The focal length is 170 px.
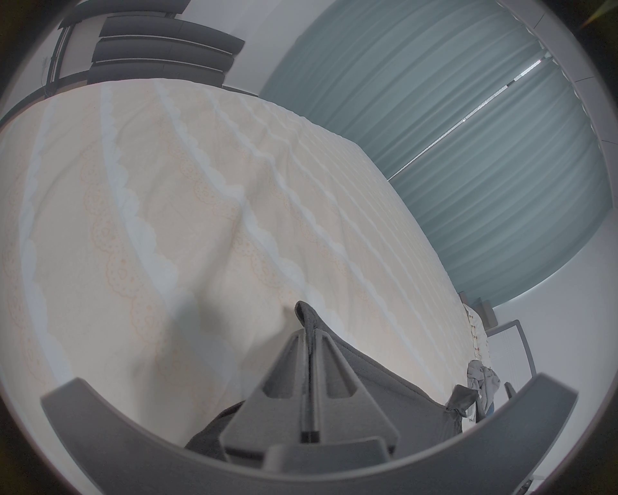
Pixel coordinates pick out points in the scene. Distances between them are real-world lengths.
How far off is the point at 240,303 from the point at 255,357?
0.033m

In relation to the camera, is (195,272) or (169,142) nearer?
(195,272)

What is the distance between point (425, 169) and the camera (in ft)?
3.449

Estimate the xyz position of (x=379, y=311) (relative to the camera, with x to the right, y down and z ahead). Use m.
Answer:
(0.087, 0.076, 0.184)

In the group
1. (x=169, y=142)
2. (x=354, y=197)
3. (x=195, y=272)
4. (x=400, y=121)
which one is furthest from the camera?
(x=400, y=121)

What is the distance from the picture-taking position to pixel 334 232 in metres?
0.203

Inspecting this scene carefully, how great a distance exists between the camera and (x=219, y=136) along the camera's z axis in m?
0.156

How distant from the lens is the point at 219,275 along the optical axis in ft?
0.308

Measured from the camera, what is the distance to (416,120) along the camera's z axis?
93.3cm

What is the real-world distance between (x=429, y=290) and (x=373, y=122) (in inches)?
53.23

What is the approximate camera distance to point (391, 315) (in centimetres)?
19.9

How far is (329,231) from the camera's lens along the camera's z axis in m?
0.197

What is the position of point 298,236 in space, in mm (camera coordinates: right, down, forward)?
(-9, -11, 158)

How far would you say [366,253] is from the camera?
0.232 m

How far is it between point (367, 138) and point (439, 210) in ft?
2.720

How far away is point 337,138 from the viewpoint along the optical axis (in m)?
0.618

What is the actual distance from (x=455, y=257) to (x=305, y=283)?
65.45 inches

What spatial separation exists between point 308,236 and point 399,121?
1467mm

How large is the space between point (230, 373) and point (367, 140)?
155.7 centimetres

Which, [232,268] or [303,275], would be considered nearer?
[232,268]

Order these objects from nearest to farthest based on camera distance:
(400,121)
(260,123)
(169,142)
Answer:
(169,142) < (260,123) < (400,121)

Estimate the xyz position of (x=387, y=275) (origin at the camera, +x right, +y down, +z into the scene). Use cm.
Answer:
(12.4, 4.2, 24.5)

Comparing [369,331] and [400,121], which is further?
[400,121]
